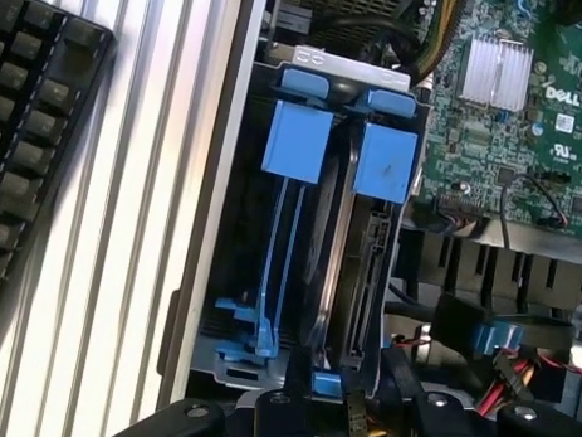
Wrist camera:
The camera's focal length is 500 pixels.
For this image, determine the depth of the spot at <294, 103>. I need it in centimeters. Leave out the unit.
18.8
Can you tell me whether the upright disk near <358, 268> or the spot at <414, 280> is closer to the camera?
upright disk near <358, 268>
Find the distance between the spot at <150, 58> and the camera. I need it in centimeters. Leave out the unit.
32.9
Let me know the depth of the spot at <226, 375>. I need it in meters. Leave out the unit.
0.190
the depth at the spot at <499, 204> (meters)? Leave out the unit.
0.331
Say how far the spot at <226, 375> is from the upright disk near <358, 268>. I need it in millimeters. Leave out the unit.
65
